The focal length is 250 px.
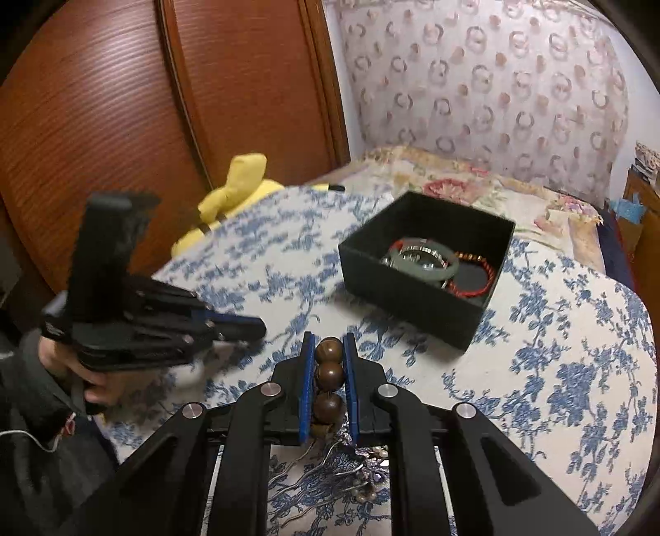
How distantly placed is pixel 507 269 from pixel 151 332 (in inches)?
12.85

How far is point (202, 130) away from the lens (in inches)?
27.00

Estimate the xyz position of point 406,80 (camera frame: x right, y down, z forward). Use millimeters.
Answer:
(599, -1534, 1459)

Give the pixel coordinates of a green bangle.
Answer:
[425,264]

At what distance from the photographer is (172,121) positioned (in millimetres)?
615

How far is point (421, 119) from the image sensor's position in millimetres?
1630

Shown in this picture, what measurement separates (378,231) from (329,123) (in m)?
1.203

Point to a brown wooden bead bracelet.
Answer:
(328, 373)

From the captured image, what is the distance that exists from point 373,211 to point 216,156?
0.713 m

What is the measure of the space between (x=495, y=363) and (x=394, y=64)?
2165mm

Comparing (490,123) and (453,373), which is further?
(490,123)

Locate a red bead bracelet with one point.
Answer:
[479, 284]

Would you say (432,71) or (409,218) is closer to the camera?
(409,218)

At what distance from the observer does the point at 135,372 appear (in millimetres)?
209

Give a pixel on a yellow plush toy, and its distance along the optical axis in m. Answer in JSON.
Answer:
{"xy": [234, 185], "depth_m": 0.607}

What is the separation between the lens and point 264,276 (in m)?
0.289

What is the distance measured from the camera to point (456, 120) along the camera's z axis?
1.463 meters

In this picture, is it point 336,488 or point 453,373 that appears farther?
point 453,373

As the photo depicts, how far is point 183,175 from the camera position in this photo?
73.6 centimetres

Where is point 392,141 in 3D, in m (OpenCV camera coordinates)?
(0.547, -1.184, 1.926)

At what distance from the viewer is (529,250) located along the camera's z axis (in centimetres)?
24.0
